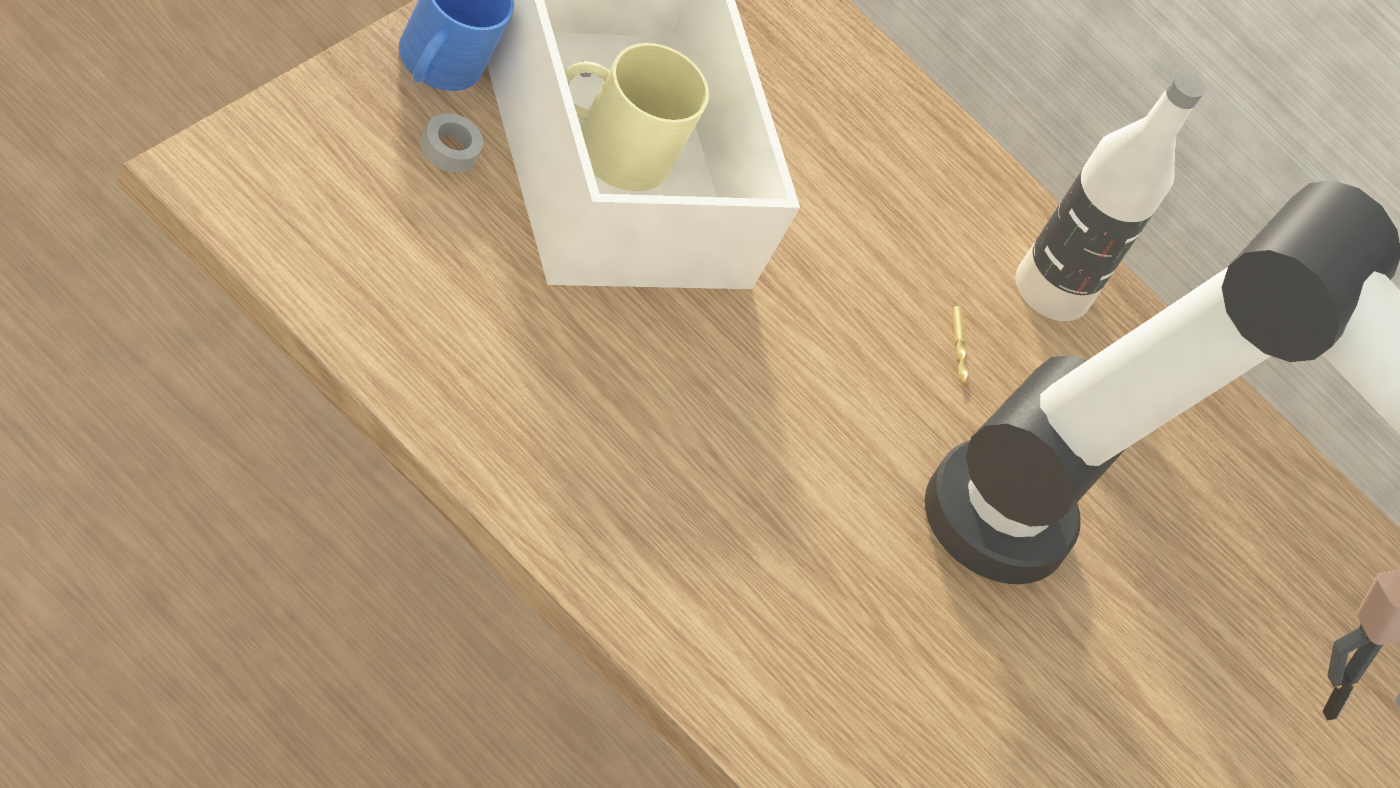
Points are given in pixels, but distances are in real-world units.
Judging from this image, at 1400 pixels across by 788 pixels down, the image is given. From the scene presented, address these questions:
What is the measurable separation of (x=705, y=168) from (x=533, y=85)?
204mm

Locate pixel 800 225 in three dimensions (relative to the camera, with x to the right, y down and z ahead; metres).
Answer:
(0.092, -0.154, 4.468)

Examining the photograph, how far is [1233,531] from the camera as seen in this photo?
14.539 feet

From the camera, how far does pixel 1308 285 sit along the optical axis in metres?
3.91

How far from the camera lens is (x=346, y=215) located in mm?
4280

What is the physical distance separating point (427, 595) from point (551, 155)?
0.84m

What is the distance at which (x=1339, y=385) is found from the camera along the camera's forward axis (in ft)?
15.92

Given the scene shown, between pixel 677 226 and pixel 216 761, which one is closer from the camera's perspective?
pixel 677 226

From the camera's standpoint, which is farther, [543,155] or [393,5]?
[393,5]

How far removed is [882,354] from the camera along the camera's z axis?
14.463 feet

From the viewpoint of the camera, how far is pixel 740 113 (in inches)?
173.41

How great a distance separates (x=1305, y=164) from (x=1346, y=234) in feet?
2.69

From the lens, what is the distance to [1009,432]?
418.4 cm

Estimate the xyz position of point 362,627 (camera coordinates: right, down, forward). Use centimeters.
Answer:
(-34.4, 23.8, 497.4)

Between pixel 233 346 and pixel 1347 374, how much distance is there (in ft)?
5.08

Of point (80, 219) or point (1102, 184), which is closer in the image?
point (1102, 184)

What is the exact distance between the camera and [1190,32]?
15.665 ft
